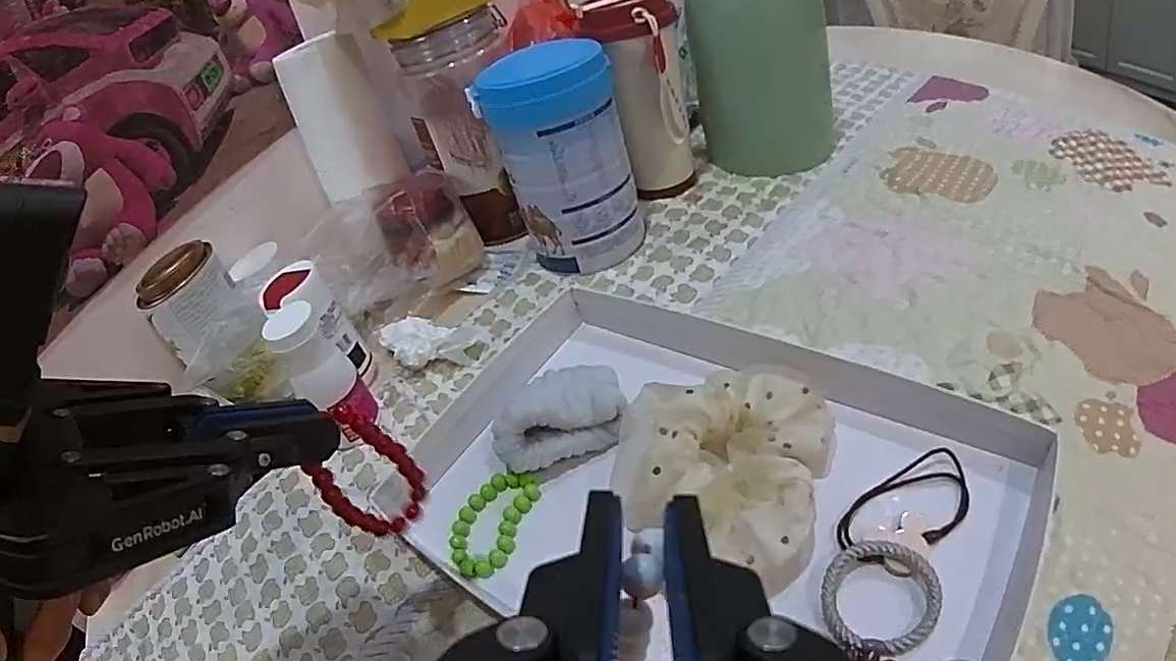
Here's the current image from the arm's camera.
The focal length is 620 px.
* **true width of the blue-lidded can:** 9.1 centimetres
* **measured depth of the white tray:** 34.3 centimetres
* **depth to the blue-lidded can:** 40.7 centimetres
